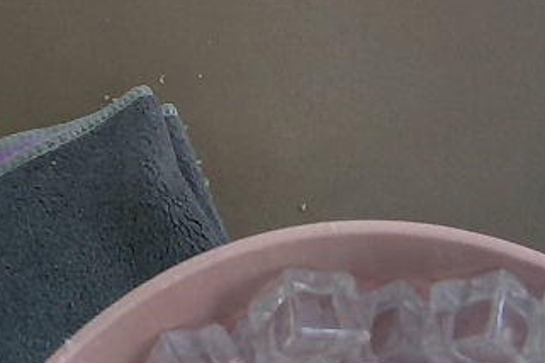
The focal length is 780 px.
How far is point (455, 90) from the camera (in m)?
0.311
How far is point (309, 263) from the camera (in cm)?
19.4
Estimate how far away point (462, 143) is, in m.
0.301
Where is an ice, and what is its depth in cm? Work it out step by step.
Location: (483, 314)
Opposite edges: (444, 337), (531, 320)
Span in pixels = √((531 - 444)² + (337 - 320)²) = 89 px
Actual span ≈ 2.1 cm
Depth = focal length · actual span / span in pixels = 780 · 2.1 / 89 = 18.4 cm
